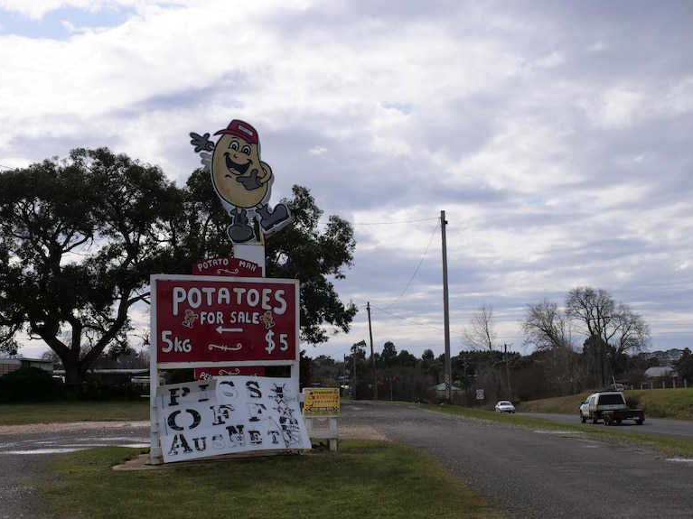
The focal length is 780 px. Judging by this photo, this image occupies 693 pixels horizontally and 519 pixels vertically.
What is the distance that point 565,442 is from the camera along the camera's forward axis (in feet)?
60.9

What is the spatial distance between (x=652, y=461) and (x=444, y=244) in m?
31.0

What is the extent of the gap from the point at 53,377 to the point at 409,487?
133ft

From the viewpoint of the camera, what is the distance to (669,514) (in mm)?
8723

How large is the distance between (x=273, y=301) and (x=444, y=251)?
30.1 meters

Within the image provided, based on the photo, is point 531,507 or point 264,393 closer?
point 531,507

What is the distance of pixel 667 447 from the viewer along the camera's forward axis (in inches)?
687

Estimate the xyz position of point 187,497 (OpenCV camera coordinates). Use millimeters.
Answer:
(-2115, 3172, 10391)

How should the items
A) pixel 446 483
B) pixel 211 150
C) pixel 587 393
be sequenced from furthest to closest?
1. pixel 587 393
2. pixel 211 150
3. pixel 446 483

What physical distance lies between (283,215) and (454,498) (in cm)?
853

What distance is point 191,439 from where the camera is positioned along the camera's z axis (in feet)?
44.1

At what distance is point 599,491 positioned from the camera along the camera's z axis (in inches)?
408

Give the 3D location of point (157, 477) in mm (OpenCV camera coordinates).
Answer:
(-2964, 3417, 12259)

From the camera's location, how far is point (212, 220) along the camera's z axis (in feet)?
164

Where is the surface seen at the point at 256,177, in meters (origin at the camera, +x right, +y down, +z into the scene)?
(-1.94, -1.76, 16.77)

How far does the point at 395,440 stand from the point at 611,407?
59.0 ft

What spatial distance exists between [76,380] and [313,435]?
36.7m

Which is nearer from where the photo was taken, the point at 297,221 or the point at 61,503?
the point at 61,503

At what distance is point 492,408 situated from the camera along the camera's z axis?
76673mm

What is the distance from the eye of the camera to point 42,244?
4717 cm

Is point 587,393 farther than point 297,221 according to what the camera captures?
Yes

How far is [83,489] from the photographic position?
34.8ft

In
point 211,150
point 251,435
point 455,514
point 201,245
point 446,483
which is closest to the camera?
point 455,514
